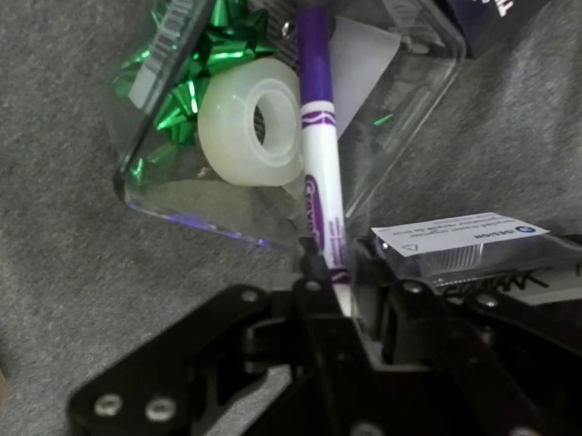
[request] How far from the camera would you say the translucent tape roll at (x=217, y=130) is?
[reply] 7.4 in
[request] Report the depth value at the grey marker at (x=545, y=278).
[reply] 7.4 in
[request] Work out which of the shiny green bow at (x=188, y=99) and the white label at (x=454, y=234) is closer to the camera.
[reply] The shiny green bow
[request] Checking: how far is the spot at pixel (x=542, y=298) from the translucent tape roll at (x=217, y=130)?
[reply] 6.0 in
